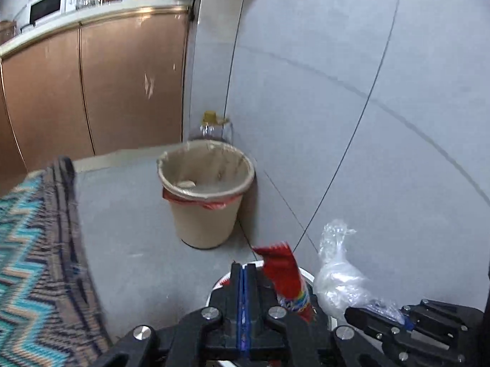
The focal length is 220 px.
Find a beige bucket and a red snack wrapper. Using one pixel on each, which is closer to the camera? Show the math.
Beige bucket: pixel (206, 177), depth ≈ 74.8 cm
Red snack wrapper: pixel (281, 267), depth ≈ 11.3 cm
Compare the depths: 11.3 < 74.8
Closer to the camera: red snack wrapper
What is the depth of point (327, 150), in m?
0.348
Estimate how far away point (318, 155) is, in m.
0.371
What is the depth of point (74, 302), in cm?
12.7
